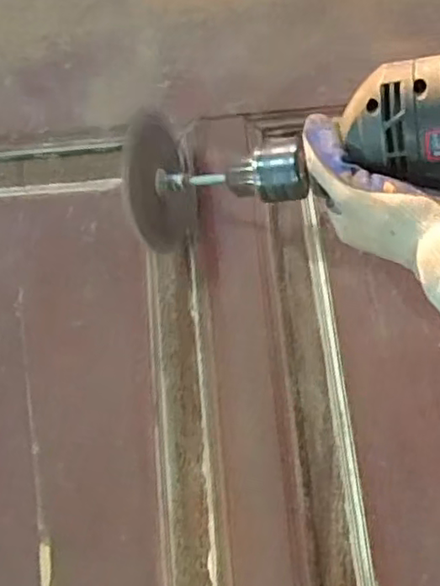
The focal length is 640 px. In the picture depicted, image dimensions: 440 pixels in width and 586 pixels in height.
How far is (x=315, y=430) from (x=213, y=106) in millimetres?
283

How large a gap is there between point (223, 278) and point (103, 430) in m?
0.149

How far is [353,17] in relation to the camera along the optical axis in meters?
0.576

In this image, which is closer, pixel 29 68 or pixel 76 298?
pixel 76 298

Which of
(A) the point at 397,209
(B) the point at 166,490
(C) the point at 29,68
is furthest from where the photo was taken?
(C) the point at 29,68

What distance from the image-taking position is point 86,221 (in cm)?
51.9

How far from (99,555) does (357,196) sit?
30.6 centimetres

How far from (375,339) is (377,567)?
0.540 ft

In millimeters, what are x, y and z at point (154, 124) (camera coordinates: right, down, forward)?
(-51, -131, 490)

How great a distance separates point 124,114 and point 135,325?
0.186 metres

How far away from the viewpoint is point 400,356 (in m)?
0.504

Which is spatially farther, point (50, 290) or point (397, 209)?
point (50, 290)

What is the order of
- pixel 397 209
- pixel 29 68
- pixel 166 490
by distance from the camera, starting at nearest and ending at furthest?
pixel 397 209 → pixel 166 490 → pixel 29 68

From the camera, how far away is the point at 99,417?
0.487 meters

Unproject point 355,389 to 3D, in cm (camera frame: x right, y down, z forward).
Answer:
(10.4, 7.4, 49.8)

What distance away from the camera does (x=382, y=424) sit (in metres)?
0.491

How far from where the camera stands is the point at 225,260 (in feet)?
1.685

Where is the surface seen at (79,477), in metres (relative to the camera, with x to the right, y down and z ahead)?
(-0.103, 0.135, 0.475)

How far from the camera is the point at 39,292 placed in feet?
1.652

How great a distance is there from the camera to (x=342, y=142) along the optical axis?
1.296 feet

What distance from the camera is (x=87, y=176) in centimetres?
53.6

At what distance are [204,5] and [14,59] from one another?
0.178 metres
